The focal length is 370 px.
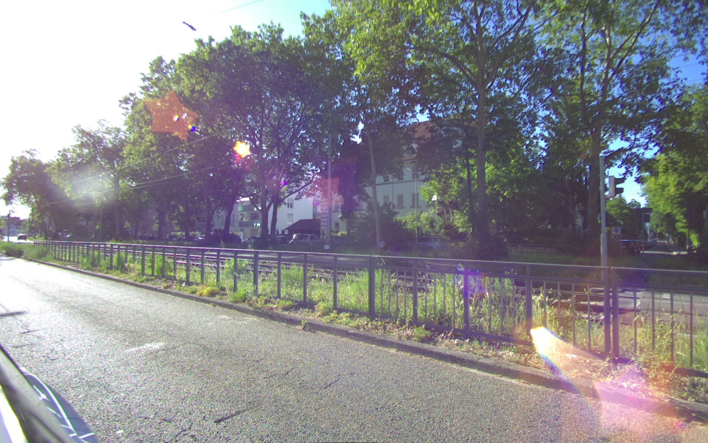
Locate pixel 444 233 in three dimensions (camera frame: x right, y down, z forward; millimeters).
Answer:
(10583, 1409, 40434)

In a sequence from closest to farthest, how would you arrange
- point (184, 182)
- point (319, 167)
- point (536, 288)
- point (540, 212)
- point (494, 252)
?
point (536, 288) < point (494, 252) < point (540, 212) < point (319, 167) < point (184, 182)

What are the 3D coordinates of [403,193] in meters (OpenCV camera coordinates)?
(7.21, -3.30, 47.88)

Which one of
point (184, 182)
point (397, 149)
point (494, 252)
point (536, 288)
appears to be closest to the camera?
point (536, 288)

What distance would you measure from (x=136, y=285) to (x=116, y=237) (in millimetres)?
58609

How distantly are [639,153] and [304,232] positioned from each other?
165 ft

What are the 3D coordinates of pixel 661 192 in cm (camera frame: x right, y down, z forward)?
(3904, -343, 4589)

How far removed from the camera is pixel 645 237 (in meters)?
20.2

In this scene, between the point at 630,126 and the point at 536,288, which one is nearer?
the point at 536,288

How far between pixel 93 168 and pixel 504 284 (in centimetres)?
6683

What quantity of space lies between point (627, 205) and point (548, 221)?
55.7 meters

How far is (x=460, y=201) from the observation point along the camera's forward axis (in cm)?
4283

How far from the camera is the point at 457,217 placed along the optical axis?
125 feet

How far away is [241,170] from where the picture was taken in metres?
45.4

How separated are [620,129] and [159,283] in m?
24.9

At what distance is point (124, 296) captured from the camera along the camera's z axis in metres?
8.72

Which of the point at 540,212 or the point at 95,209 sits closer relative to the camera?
the point at 540,212

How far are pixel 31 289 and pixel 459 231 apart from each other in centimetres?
3620

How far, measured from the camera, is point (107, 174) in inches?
2326

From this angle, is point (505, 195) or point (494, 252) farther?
point (505, 195)

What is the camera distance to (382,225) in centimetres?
2765

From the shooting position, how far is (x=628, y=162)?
2251cm

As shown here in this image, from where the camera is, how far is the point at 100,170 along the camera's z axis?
2368 inches
